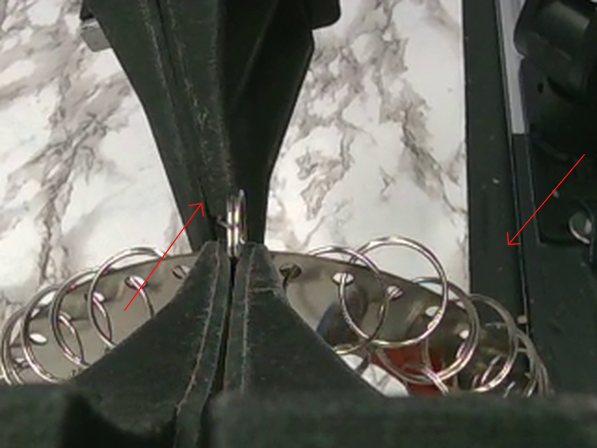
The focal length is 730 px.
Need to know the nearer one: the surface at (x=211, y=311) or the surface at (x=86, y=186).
surface at (x=211, y=311)

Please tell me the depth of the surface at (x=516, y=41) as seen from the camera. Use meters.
0.506

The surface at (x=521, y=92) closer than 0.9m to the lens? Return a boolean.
true

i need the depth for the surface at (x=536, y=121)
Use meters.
0.562

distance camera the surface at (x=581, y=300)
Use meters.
0.489

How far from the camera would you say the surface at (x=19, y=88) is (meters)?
0.673

